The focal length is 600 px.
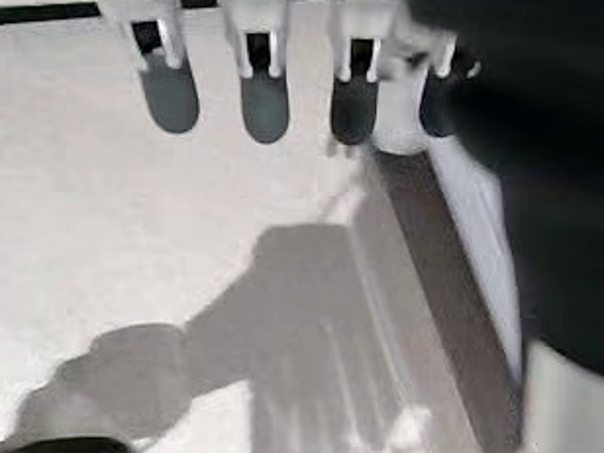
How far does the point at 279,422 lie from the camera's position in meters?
0.603

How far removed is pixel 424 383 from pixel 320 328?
13.4cm

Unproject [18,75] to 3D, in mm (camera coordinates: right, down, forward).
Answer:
(-301, -154, 686)

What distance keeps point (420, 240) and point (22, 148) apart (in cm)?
44.6

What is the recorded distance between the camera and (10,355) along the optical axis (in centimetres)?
56.6

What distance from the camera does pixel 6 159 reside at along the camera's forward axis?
644mm

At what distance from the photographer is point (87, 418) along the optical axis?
1.836ft

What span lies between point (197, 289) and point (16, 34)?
1.108ft

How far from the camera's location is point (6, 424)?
1.774 feet

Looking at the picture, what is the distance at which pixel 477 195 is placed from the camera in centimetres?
54.4

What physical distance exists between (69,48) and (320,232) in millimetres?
342

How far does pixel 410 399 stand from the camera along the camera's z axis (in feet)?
2.105

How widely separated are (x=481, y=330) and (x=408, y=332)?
90 mm

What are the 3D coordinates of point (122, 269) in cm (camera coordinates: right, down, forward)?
(-18.7, 4.7, 62.9)

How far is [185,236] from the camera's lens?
66.2 cm

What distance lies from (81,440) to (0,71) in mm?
400

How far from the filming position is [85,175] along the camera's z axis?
0.662 meters

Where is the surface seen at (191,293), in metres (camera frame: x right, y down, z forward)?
(-0.118, 0.072, 0.638)
